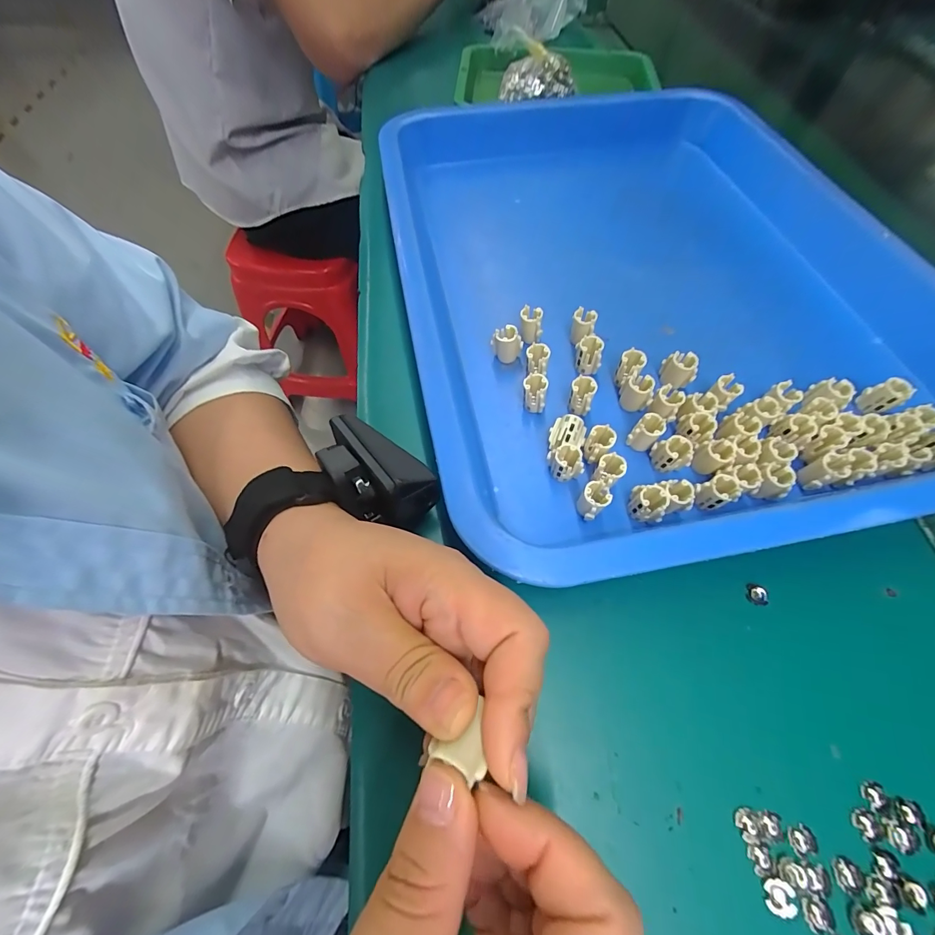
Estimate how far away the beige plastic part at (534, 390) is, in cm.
24.6
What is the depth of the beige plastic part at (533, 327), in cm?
26.6
